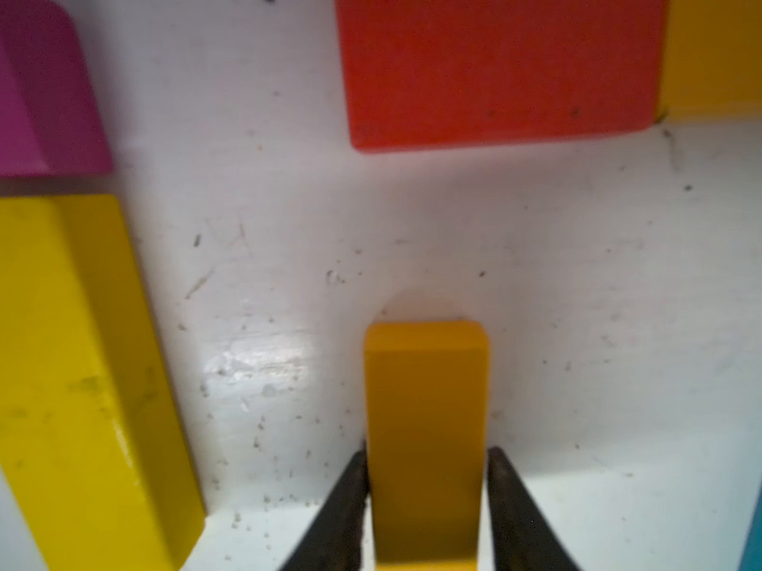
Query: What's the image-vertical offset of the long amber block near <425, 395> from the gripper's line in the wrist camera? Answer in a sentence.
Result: The tool-frame vertical offset from the gripper line to the long amber block near <425, 395> comes out to 3.4 centimetres up.
